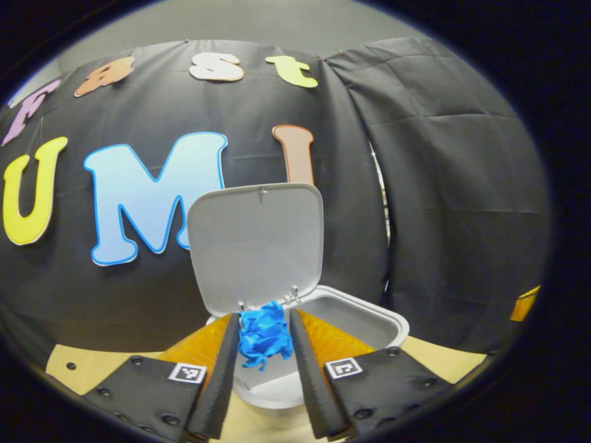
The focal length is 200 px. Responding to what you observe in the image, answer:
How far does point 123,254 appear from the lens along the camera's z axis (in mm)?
339

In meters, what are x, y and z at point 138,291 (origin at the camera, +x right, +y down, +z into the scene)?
(-0.399, 0.211, 0.363)

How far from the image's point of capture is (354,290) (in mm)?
686

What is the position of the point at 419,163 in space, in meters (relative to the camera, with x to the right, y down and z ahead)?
(0.424, -0.215, 0.537)

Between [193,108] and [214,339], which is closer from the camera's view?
[214,339]

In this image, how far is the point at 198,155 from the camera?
1.480 ft

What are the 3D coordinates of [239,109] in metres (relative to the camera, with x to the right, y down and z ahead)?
(-0.159, -0.405, 0.512)

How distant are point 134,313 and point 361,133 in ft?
3.34

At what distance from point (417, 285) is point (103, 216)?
97.0 centimetres

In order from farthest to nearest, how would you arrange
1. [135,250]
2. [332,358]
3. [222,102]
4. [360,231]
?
[360,231] > [222,102] > [135,250] > [332,358]

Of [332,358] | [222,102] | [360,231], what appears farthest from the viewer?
[360,231]

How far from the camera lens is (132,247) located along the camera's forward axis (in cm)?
35.5

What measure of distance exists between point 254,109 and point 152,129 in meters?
0.33

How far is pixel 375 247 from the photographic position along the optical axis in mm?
691

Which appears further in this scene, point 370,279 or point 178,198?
point 370,279

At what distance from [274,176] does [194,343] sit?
555 millimetres

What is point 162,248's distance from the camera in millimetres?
402

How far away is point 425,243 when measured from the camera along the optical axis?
0.55 metres

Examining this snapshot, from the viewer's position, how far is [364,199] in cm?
66.7

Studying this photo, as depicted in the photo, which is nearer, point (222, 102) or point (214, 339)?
point (214, 339)

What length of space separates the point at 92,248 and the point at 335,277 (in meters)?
0.74

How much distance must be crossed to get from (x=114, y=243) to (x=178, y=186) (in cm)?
23.8

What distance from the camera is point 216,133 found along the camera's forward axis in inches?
18.81
